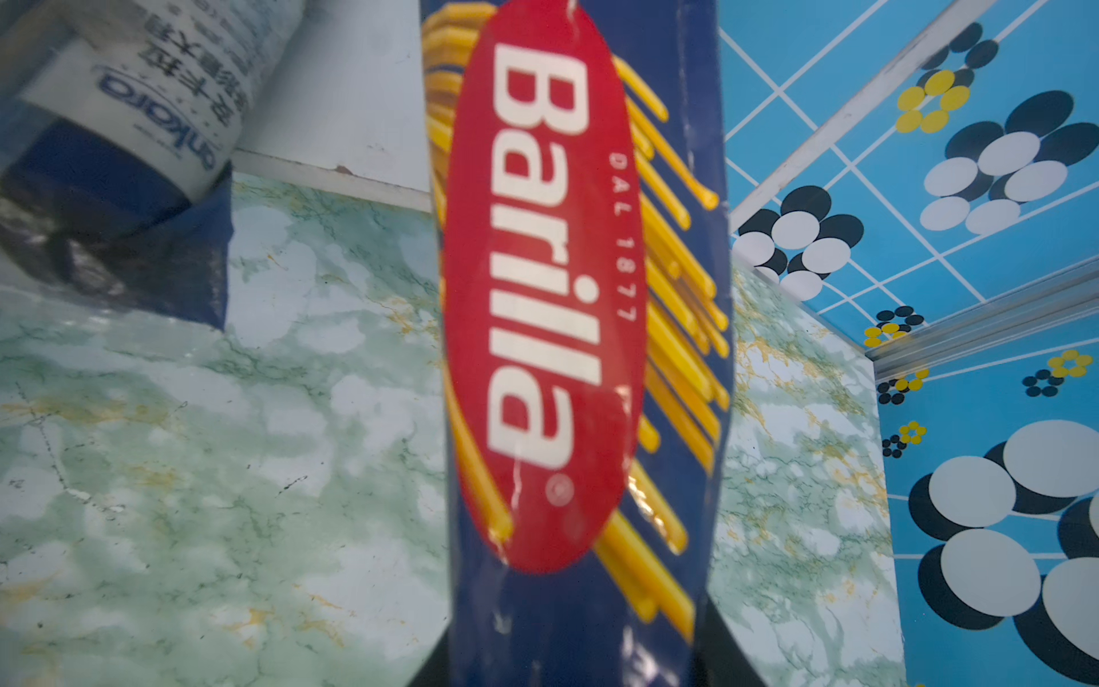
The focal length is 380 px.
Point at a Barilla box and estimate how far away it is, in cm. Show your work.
Pixel: (574, 94)
Opposite edges: (445, 347), (730, 334)
Size in the image = sqrt((730 - 445)^2 + (347 - 334)^2) = 285 px
Real size ≈ 4.9 cm
Distance = focal length * real size / size in the image = 380 * 4.9 / 285 = 6.5 cm
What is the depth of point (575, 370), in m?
0.061
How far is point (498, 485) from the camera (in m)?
0.059
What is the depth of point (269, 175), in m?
0.141
